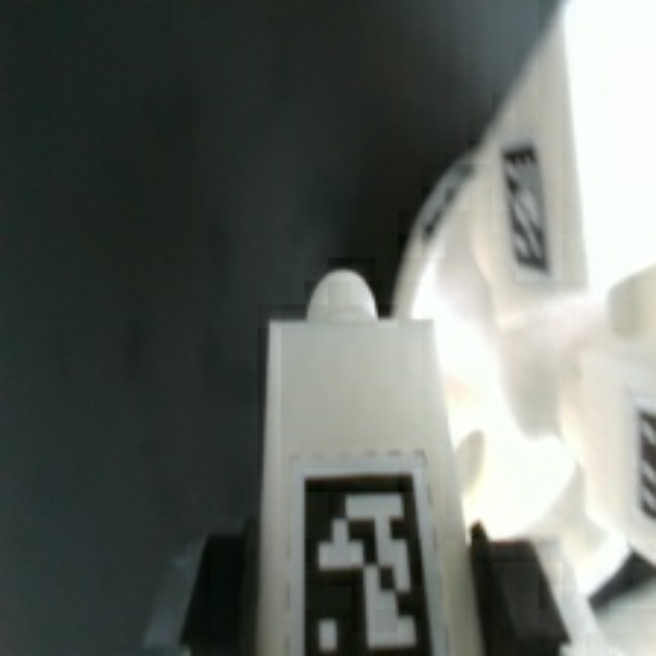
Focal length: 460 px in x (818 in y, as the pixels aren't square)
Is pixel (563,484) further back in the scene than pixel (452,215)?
yes

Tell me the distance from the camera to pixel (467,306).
18.0 centimetres

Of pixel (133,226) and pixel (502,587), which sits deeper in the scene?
pixel (133,226)

